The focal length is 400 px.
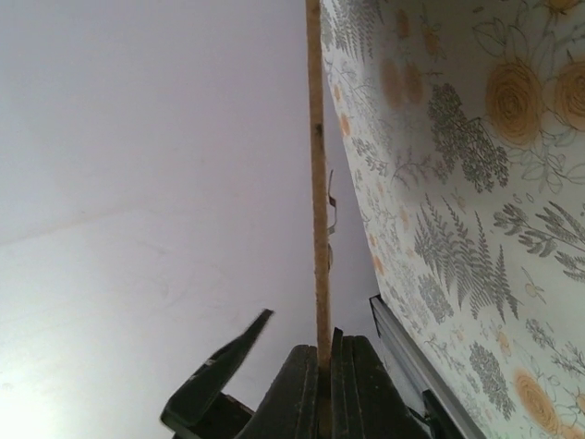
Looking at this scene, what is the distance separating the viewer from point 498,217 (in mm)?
225

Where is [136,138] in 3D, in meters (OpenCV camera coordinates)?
(-0.210, -0.109, 0.547)

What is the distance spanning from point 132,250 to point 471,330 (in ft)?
1.560

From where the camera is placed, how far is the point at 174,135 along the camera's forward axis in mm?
553

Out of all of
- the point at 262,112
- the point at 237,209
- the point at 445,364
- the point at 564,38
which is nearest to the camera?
the point at 564,38

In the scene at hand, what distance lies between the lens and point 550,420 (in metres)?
0.238

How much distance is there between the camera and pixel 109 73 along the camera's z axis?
51.8 cm

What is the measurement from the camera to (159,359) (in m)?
0.659

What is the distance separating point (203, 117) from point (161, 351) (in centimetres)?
38.1

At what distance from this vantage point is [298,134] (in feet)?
1.892

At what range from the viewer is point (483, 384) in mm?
326

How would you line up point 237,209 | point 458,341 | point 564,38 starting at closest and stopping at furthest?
point 564,38, point 458,341, point 237,209

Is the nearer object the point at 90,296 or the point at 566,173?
the point at 566,173

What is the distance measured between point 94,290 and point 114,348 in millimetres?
106

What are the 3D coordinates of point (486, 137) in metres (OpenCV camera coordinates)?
(0.106, -0.045, 0.211)

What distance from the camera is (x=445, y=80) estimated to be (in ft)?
0.769

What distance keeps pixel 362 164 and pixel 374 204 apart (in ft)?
0.168

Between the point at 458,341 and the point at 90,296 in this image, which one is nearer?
the point at 458,341

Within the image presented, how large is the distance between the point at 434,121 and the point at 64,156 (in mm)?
486

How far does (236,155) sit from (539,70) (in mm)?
453

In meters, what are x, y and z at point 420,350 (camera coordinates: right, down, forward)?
(0.171, 0.176, 0.519)

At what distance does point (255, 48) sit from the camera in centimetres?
53.3

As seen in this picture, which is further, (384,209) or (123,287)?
(123,287)
